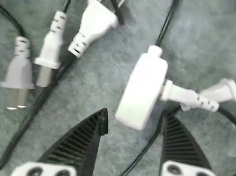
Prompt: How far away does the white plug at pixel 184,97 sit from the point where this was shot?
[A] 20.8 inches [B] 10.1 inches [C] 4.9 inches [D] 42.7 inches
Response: C

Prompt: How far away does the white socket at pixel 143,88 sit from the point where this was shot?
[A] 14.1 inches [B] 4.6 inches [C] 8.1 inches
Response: B

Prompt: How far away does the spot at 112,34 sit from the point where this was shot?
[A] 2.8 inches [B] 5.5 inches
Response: B

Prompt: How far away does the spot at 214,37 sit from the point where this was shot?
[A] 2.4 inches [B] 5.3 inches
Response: B

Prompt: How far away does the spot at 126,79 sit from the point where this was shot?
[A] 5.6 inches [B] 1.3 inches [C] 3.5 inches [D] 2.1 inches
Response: A

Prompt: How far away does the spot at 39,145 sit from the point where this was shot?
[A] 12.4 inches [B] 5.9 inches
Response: B

